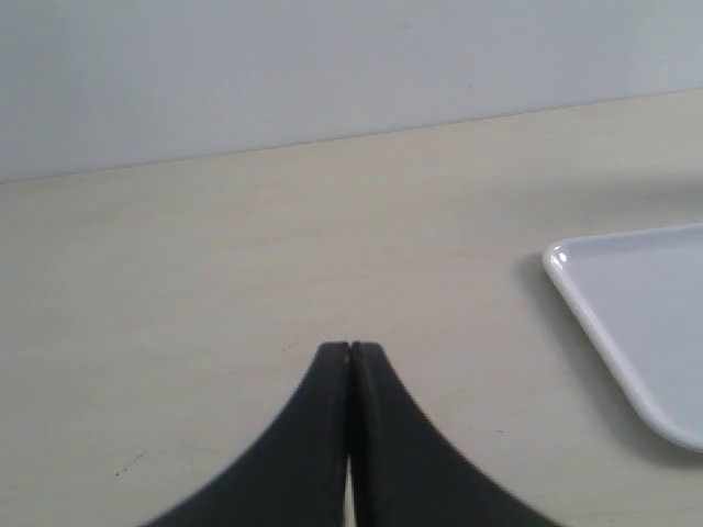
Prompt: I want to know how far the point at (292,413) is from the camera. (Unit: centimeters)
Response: About 8.6 centimeters.

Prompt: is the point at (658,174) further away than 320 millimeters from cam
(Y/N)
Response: Y.

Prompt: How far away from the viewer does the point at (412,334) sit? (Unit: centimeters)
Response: It's 36.3 centimeters away.

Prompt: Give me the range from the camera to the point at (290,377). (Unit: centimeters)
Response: Approximately 34.3 centimeters.

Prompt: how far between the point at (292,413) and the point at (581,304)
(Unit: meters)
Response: Estimated: 0.325 meters.

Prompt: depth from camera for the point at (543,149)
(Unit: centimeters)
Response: Maybe 57.2 centimeters.

